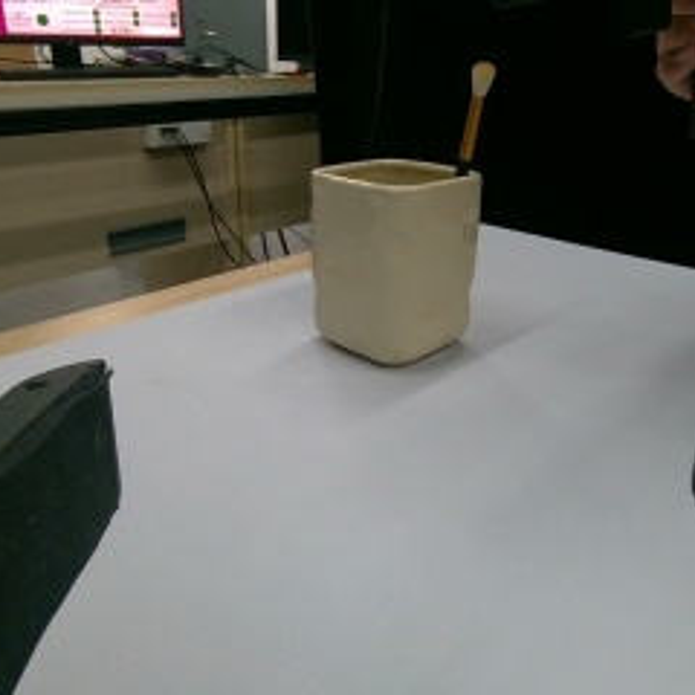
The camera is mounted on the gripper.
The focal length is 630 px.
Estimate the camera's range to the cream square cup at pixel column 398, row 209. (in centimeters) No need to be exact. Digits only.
33
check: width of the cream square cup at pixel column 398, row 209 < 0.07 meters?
no
